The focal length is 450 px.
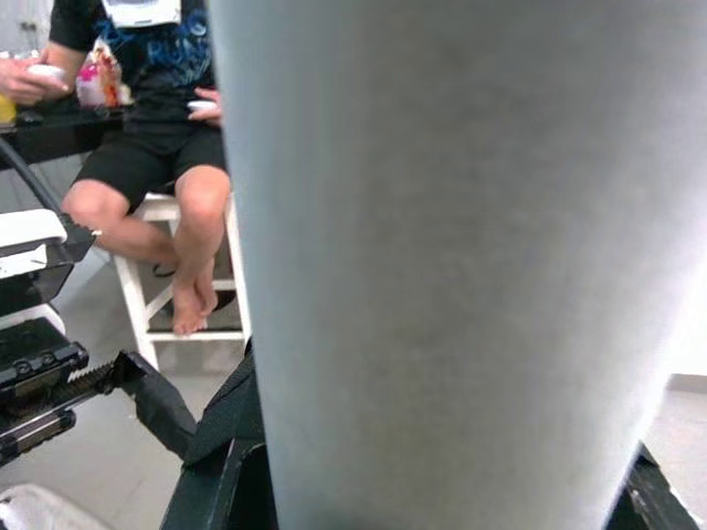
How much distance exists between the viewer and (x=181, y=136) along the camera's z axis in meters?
1.041

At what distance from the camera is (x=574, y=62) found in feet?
0.138

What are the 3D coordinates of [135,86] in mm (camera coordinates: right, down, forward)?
(-516, -410, 1042)

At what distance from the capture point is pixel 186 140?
1041mm

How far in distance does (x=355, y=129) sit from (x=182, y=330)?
1.177 meters

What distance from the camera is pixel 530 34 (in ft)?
0.136

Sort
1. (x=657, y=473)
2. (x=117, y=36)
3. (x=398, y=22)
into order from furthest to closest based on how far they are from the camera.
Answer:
(x=117, y=36) > (x=657, y=473) > (x=398, y=22)

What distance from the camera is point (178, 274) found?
1.136 meters

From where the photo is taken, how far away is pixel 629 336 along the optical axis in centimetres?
5.0

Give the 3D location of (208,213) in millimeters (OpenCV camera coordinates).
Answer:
(-313, -101, 951)

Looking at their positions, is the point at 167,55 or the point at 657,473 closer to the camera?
the point at 657,473

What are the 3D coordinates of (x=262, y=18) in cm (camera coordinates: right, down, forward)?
(-0.9, -2.5, 4.5)

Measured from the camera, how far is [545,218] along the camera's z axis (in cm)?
4.5

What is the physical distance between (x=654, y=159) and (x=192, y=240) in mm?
1023

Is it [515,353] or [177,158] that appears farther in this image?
[177,158]

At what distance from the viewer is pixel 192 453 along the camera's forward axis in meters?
0.067

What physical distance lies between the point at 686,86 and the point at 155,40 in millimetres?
1178

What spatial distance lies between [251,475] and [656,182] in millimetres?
63

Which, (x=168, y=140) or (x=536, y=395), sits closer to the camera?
(x=536, y=395)

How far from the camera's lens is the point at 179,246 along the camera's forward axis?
102.4cm

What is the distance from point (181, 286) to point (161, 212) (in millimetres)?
234

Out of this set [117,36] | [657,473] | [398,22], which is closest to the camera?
[398,22]

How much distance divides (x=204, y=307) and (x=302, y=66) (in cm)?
123.6
